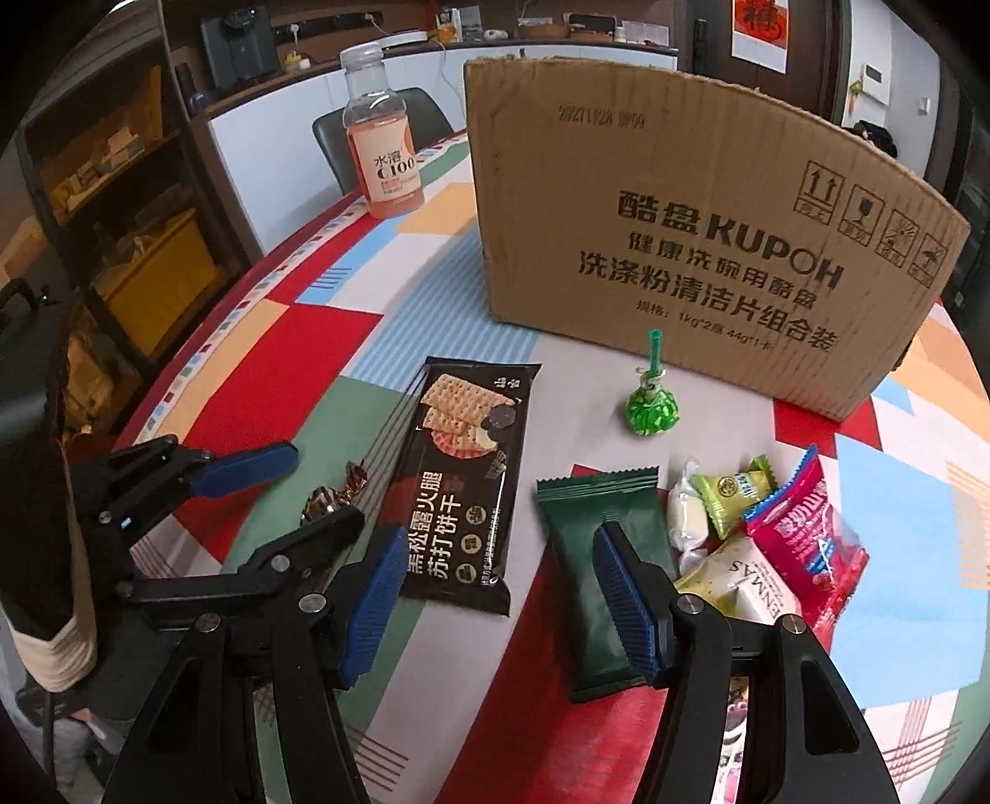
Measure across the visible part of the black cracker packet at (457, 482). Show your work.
True span ≈ 5.4 cm
Edge pixels: (393, 474), (516, 490)
Span in pixels = sqrt((516 - 393)^2 + (490 - 474)^2) = 124 px
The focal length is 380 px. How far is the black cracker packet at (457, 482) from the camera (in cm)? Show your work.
Depth = focal length * true span / span in pixels = 380 * 5.4 / 124 = 16.5 cm
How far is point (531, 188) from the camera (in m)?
0.143
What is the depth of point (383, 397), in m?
0.205
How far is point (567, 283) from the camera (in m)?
0.180
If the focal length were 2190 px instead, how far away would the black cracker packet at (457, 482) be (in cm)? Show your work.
Depth = focal length * true span / span in pixels = 2190 * 5.4 / 124 = 95.4 cm
